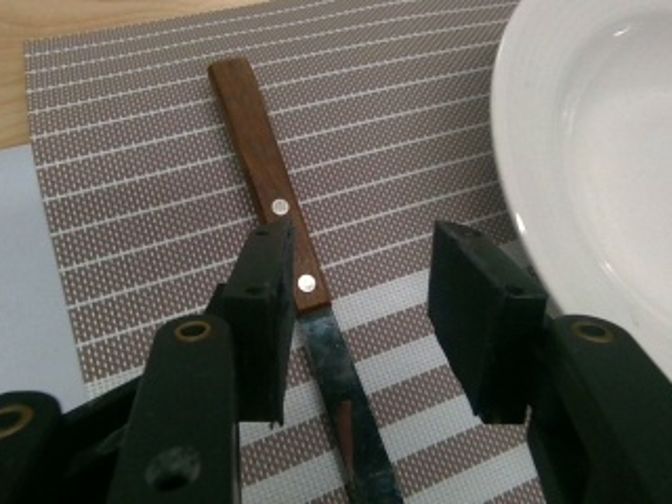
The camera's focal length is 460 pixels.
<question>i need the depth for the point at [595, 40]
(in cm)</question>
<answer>Maybe 18.6 cm.</answer>
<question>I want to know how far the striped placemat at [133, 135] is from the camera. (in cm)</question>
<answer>Its depth is about 16.4 cm.</answer>
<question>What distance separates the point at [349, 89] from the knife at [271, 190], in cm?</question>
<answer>Roughly 6.1 cm in a straight line.</answer>
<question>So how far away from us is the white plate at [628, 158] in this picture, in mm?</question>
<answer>About 196 mm.</answer>
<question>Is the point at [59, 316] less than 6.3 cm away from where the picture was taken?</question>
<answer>no</answer>
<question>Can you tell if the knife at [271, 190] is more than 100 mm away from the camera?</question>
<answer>yes</answer>
